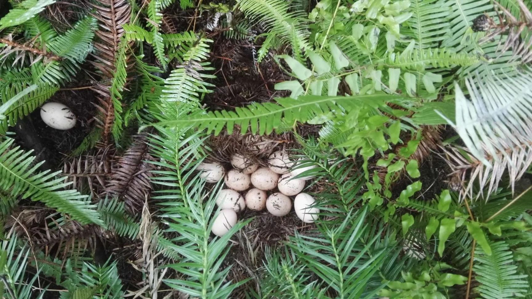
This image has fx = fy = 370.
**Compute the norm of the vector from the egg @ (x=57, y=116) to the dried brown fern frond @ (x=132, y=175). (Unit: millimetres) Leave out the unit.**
144

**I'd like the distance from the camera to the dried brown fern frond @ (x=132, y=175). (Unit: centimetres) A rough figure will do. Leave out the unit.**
51

